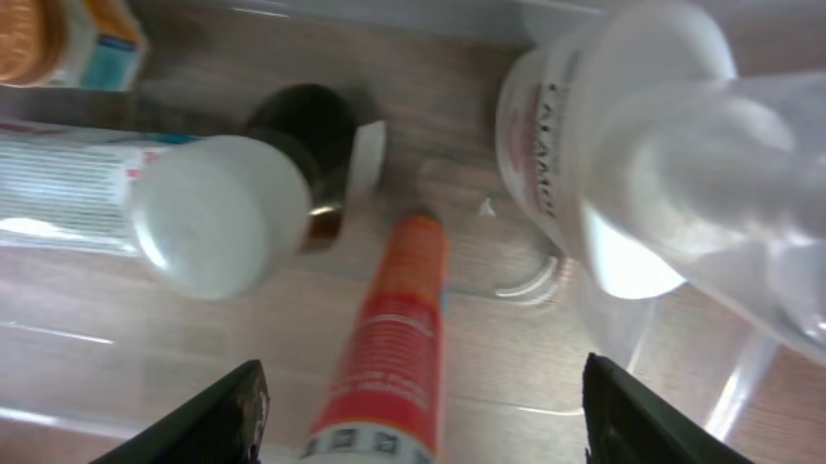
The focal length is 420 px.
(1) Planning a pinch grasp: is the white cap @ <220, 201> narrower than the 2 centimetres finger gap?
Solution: No
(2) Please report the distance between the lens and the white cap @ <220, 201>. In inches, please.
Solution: 2.9 inches
